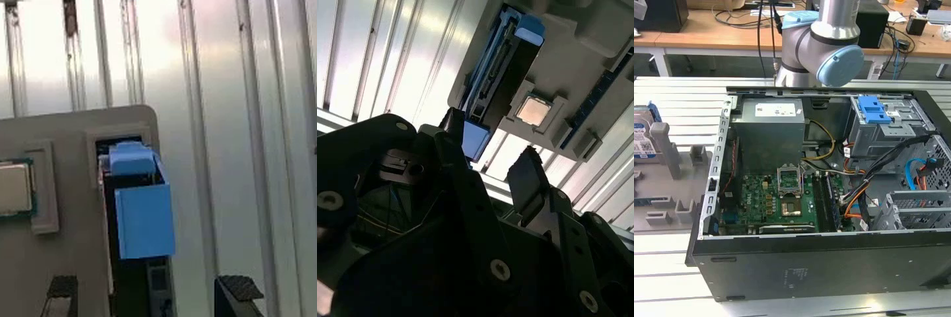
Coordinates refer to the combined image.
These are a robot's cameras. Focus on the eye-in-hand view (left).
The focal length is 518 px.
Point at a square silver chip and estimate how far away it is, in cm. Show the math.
Pixel: (4, 190)
Edges: (3, 162), (8, 215)
Size in the image = sqrt((8 - 3)^2 + (215 - 162)^2) = 53 px
True size ≈ 3.4 cm
Depth = focal length * true size / size in the image = 518 * 3.4 / 53 = 33.2 cm
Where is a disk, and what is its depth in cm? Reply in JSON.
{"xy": [138, 217], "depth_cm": 19.1}
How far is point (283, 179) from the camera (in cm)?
35.6
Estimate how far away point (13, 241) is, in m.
0.338
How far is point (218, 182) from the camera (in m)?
0.353
